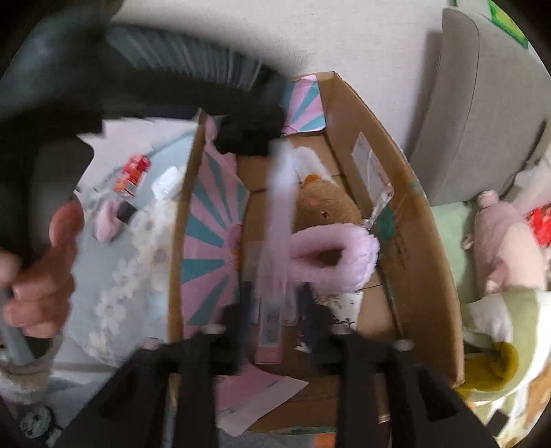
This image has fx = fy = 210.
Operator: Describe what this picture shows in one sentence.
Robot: A black gripper is held over an open cardboard box with soft, fluffy items inside, with more plush toys to the right.
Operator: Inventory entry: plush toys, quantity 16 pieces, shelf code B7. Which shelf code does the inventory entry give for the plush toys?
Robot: The shelf code is B7.
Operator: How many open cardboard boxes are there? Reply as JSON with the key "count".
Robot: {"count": 1}
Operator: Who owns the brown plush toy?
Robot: Can't tell from the photo.
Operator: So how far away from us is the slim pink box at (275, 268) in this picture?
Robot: Around 11.6 cm.
